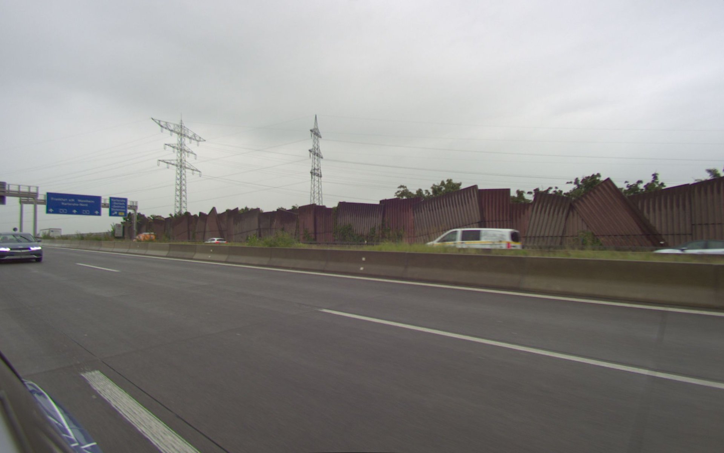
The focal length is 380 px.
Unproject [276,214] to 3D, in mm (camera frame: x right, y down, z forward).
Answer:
(-11017, -1457, 51608)

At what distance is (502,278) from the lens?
9632 mm

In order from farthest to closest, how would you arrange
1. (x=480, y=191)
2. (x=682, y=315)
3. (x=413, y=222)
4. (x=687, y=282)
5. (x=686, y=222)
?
1. (x=413, y=222)
2. (x=480, y=191)
3. (x=686, y=222)
4. (x=687, y=282)
5. (x=682, y=315)

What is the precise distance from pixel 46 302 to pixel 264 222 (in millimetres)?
45445

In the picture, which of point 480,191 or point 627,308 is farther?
point 480,191

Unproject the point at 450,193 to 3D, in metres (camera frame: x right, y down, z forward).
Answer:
(9.64, -3.14, 38.74)

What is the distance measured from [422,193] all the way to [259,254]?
3150cm

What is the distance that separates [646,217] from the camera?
24.7m

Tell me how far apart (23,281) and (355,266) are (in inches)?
429

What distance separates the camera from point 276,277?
1276 centimetres

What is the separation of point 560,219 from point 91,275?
94.0ft

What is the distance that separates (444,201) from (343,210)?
12737mm

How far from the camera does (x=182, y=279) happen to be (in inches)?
489

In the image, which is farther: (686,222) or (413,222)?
(413,222)

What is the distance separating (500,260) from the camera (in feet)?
32.0

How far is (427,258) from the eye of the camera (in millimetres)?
11175

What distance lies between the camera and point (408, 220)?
3711cm

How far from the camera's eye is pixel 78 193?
250 feet

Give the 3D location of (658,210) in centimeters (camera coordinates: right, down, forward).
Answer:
(1950, -89, 2431)

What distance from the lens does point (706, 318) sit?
634 centimetres

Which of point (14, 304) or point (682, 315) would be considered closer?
point (682, 315)

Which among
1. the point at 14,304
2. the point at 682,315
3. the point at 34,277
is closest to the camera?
the point at 682,315

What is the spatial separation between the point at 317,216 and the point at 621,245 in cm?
3068
